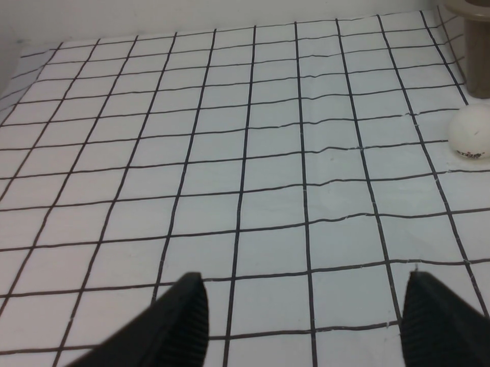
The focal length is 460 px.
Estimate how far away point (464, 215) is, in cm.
30.5
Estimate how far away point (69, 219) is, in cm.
33.5
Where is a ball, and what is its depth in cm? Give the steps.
Position in the image: (478, 126)
Edge pixels: (477, 104), (477, 158)
Size in pixels = 158 - 104 = 54 px
Real size ≈ 3.9 cm
Distance from the camera = focal length * real size / size in pixels = 460 * 3.9 / 54 = 33.2 cm
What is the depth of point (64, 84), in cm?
48.6
